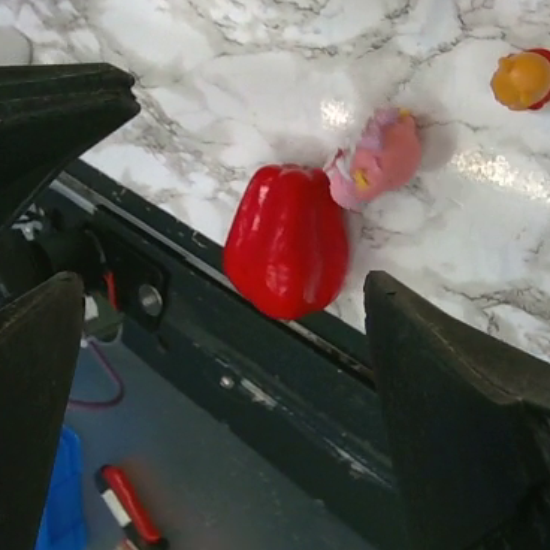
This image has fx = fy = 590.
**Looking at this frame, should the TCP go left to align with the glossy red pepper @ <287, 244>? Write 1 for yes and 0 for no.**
0

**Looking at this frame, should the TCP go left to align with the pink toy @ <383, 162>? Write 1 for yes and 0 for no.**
0

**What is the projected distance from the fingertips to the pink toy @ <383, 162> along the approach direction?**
Around 135 millimetres.

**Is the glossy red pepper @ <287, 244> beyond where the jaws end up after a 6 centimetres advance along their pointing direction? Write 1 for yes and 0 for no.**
1

